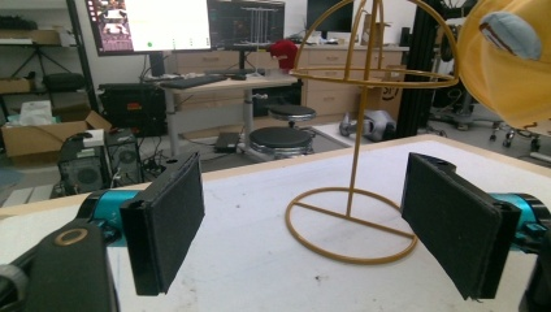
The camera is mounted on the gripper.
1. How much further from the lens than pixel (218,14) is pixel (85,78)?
0.68 m
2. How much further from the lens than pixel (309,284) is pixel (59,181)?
1.52 m
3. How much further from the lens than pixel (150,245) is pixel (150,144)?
2.43 m
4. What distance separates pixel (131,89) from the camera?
2.45 m
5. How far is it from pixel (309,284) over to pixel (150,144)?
2.52 m
